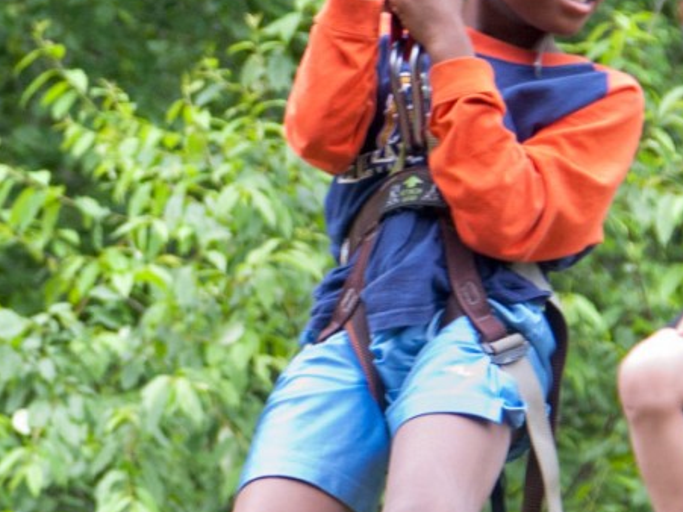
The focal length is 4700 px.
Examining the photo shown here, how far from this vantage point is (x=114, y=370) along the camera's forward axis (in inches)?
520

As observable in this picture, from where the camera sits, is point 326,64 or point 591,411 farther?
point 591,411

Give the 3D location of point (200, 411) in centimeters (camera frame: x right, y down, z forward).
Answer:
(-34, 38, 1135)

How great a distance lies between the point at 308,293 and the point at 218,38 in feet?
22.1

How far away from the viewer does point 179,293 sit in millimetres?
11985

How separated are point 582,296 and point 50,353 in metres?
1.49

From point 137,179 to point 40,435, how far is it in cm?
73

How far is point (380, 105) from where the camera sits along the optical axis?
23.0 feet

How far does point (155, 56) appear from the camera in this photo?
61.6 ft

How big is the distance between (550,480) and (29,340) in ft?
18.1

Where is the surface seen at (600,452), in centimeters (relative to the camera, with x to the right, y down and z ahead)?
(71, 54, 1292)

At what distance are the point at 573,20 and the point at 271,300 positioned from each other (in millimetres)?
4815

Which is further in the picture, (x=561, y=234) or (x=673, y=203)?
(x=673, y=203)

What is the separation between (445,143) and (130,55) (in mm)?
12422

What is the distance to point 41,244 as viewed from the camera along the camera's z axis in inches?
506

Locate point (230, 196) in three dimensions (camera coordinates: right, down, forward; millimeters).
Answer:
(-278, -150, 11802)

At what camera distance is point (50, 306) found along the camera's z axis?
12.7 meters

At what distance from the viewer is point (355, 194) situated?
23.4 ft

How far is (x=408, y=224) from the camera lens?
6.91 m

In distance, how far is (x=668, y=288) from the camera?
40.1 ft
